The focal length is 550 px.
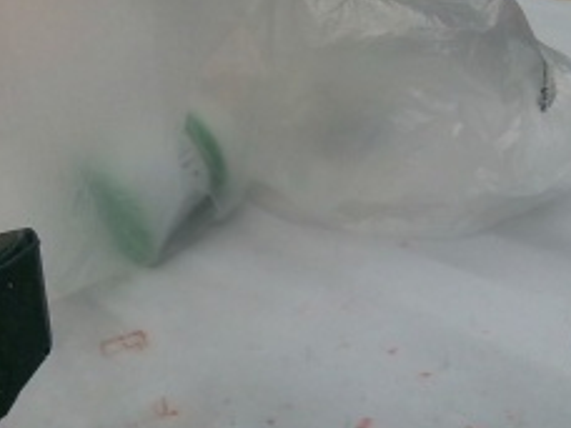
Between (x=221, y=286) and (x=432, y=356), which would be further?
(x=221, y=286)

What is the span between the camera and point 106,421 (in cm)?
14.4

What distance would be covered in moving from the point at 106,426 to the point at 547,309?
13.1cm

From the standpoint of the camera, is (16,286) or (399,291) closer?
(16,286)

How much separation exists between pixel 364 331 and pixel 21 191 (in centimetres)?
14.1

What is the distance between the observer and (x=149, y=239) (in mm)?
192

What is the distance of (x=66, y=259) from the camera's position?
0.623 feet

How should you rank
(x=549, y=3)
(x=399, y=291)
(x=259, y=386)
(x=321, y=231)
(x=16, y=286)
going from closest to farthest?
1. (x=16, y=286)
2. (x=259, y=386)
3. (x=399, y=291)
4. (x=321, y=231)
5. (x=549, y=3)

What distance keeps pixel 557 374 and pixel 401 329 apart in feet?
0.14

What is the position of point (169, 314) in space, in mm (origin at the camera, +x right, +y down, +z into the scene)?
(-37, 32, 171)

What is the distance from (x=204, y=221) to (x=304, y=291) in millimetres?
51

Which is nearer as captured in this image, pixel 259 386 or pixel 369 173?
pixel 259 386

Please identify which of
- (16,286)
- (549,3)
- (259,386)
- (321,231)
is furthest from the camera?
(549,3)

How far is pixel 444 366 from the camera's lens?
0.499 ft

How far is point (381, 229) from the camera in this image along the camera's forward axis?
19.5cm

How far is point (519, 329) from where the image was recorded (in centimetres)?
15.9

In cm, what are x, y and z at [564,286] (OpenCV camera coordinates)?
(8.6, 2.2, 16.9)

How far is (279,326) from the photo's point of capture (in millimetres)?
165

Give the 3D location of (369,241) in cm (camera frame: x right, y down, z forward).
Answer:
(2.9, 1.0, 19.0)

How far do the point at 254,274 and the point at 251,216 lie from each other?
2.9 cm

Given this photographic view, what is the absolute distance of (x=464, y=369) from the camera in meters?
0.15

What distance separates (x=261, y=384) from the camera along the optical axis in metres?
0.15

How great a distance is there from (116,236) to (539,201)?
0.501 feet
